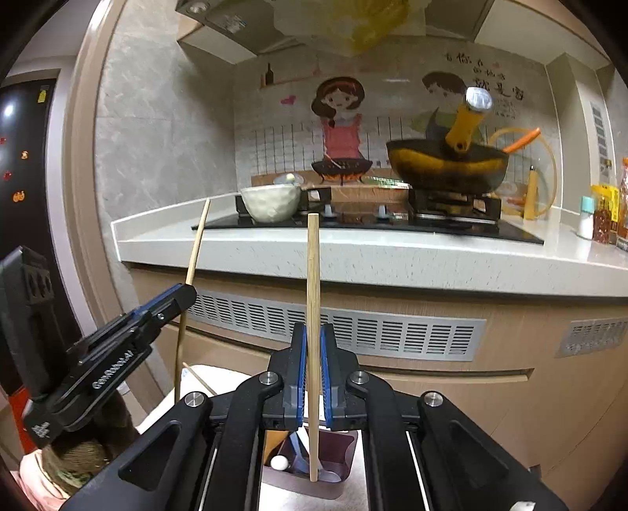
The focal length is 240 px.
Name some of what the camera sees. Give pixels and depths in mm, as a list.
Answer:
- yellow wok (448, 165): 367 mm
- grey vent grille (392, 334): 337 mm
- white bowl (271, 202): 410 mm
- kitchen counter (353, 251): 289 mm
- dark purple utensil holder (345, 451): 237 mm

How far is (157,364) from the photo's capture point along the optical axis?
0.603 meters

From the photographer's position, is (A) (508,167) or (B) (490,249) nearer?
(B) (490,249)

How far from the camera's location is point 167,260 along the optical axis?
0.408 metres

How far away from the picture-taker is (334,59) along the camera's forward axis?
0.653m

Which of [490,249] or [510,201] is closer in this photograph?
[490,249]

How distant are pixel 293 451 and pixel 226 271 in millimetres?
289

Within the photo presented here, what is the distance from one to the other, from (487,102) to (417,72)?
69.7cm

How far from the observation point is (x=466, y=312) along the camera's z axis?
288mm

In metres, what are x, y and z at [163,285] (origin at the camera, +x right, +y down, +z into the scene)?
(-0.348, 0.044, 0.483)

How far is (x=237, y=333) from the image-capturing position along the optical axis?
44.2 centimetres

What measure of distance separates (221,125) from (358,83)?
550 mm

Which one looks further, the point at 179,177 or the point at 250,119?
the point at 250,119

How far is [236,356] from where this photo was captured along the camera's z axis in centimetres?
47.6

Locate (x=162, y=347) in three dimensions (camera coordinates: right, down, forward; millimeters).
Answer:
(-453, 242, 595)

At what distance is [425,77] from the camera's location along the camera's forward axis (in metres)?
0.583

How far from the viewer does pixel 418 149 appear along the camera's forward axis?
387 millimetres

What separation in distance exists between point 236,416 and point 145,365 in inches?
28.85
